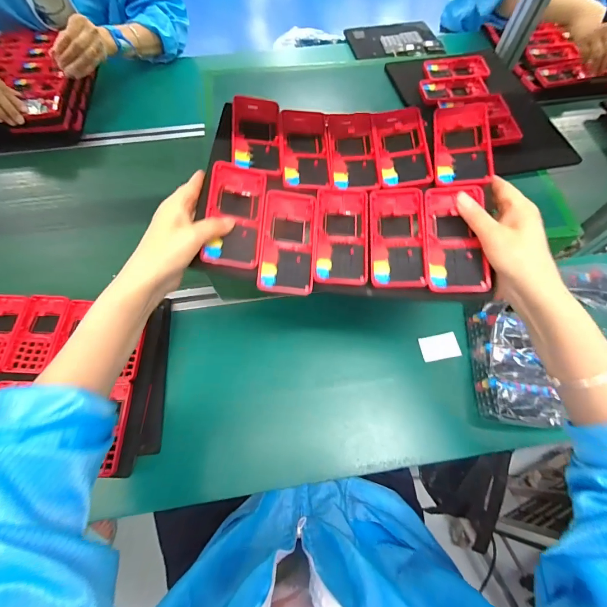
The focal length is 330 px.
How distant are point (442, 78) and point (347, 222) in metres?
0.49

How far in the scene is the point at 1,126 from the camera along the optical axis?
722mm

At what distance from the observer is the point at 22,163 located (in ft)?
2.36

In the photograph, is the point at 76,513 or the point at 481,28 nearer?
the point at 76,513

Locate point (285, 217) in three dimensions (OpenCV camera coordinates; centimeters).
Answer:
(-2.1, -10.4, 39.3)

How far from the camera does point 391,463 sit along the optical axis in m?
0.48

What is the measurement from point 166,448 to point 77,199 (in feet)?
1.98

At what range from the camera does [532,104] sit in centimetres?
65.0

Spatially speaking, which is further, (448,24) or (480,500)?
(448,24)

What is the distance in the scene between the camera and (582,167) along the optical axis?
2.461 feet

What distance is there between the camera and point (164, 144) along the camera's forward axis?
2.869 ft

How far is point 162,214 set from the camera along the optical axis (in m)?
0.32

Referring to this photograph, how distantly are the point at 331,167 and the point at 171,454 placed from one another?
1.698ft

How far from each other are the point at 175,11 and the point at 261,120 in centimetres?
73.6

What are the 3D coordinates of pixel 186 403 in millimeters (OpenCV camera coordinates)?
(-206, 176, 572)

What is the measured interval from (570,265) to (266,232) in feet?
1.90

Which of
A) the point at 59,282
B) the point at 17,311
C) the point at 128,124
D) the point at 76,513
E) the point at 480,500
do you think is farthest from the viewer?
the point at 128,124

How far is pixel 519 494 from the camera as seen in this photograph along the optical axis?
3.358ft

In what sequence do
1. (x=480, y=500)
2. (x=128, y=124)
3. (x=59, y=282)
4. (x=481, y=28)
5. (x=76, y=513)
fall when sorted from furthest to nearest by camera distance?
(x=481, y=28)
(x=128, y=124)
(x=59, y=282)
(x=480, y=500)
(x=76, y=513)

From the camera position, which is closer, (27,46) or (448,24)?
(27,46)

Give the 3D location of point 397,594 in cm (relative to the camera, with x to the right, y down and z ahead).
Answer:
(8.0, 24.9, 27.8)

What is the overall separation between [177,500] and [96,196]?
70.0 centimetres

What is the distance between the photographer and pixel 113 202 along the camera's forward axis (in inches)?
32.64
